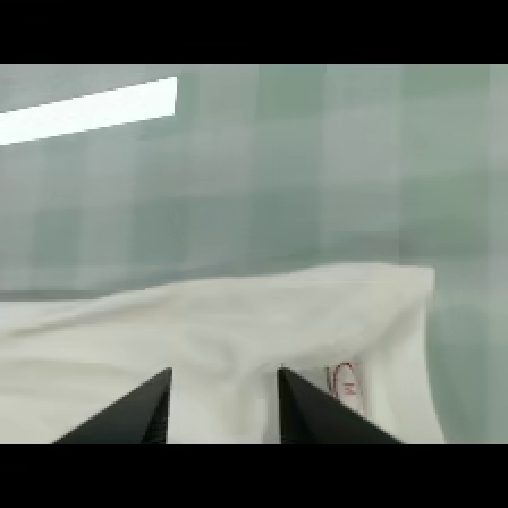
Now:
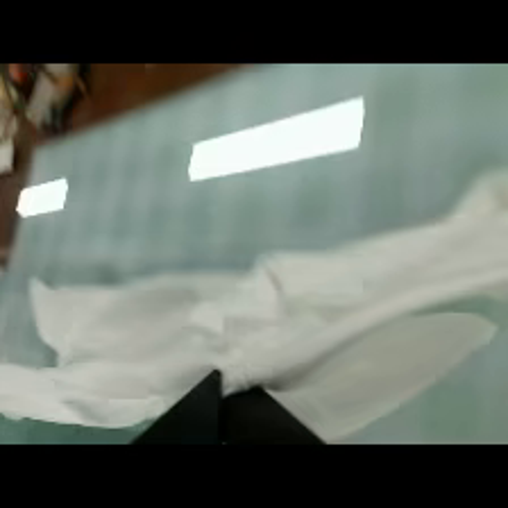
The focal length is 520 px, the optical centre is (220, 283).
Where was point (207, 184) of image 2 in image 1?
out of view
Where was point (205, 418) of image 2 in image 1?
on the gripper
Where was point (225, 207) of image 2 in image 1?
out of view
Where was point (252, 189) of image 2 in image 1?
out of view
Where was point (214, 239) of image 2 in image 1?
out of view
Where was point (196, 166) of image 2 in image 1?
out of view
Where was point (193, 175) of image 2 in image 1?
out of view
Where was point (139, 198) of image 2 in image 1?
out of view
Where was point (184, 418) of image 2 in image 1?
on the gripper
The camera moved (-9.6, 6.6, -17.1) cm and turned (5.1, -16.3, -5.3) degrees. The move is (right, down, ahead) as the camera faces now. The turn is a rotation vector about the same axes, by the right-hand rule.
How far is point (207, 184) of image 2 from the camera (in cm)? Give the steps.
Same point in image 1: out of view, so can't triangulate
Depth by eye ≈ 62.2 cm
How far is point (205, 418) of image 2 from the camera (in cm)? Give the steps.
Same point in image 1: it moves with the camera, so can't triangulate
Depth by eye ≈ 14.8 cm
